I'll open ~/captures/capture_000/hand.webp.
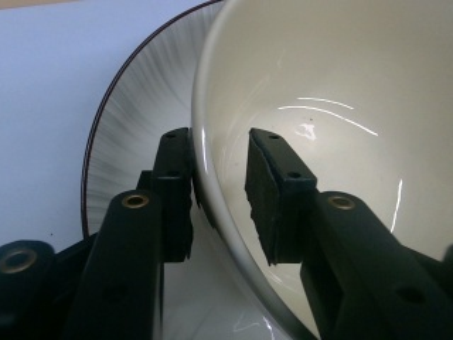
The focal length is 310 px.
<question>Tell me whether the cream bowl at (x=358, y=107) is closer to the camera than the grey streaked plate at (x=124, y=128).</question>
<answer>Nope</answer>
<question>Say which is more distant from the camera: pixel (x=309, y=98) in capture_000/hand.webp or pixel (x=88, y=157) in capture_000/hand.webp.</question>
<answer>Pixel (x=309, y=98) in capture_000/hand.webp</answer>
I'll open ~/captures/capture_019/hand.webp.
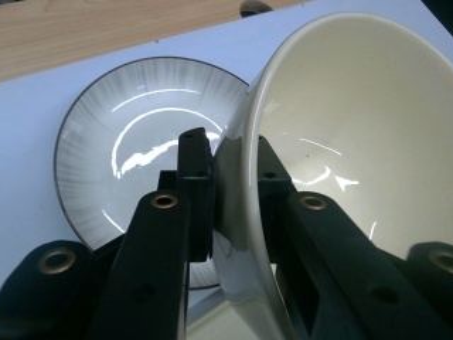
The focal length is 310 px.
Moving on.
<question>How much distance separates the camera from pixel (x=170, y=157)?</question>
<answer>10 in</answer>
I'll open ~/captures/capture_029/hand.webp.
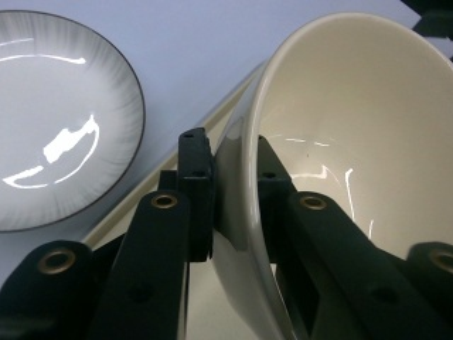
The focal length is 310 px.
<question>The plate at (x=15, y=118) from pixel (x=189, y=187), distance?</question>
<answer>9 in</answer>
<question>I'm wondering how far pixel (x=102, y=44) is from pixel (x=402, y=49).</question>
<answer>9 in</answer>
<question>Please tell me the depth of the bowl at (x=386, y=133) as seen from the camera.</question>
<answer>5 in</answer>
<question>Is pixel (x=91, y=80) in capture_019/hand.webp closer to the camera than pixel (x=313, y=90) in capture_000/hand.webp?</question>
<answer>Nope</answer>
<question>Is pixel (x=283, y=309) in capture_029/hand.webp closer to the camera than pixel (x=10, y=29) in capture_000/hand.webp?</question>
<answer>Yep</answer>
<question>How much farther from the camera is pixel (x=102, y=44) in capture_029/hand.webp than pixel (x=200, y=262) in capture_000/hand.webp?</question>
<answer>5 in</answer>
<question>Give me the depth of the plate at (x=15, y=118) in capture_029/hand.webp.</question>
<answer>9 in</answer>
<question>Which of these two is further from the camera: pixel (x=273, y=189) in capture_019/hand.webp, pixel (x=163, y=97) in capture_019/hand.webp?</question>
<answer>Pixel (x=163, y=97) in capture_019/hand.webp</answer>
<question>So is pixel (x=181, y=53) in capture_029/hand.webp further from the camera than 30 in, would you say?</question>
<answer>Nope</answer>
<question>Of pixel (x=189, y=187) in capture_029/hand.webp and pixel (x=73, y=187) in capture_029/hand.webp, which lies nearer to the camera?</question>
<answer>Pixel (x=189, y=187) in capture_029/hand.webp</answer>
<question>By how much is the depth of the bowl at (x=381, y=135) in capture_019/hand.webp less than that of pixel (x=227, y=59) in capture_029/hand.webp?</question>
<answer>7 in</answer>
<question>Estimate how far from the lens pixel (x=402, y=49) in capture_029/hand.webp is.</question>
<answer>4 in</answer>
